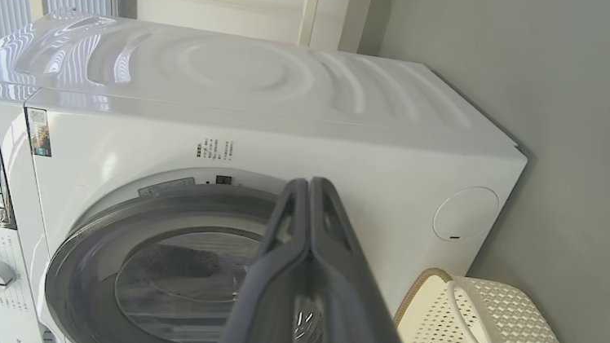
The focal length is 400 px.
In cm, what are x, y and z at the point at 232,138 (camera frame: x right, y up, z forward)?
(-8.6, 3.9, 47.7)

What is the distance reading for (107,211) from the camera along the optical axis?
1.569 ft

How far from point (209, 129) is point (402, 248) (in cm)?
34.2

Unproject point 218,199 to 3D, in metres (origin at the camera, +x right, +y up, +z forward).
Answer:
(-0.100, -0.031, 0.476)

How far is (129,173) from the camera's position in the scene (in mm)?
488

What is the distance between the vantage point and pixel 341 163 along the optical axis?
1.688ft

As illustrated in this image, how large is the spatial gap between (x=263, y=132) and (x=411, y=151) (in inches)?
7.43

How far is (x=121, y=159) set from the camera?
0.48 meters

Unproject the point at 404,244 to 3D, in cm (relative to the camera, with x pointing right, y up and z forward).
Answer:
(14.9, -10.5, 62.0)

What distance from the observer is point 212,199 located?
0.47 metres

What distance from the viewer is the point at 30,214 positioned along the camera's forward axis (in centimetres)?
51.3

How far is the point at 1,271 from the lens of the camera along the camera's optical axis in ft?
1.84

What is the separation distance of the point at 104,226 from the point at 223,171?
152mm

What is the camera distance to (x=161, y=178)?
1.603 ft

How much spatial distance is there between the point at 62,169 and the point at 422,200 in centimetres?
46.0

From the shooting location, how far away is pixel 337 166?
0.52 metres

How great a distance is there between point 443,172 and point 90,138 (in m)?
0.44
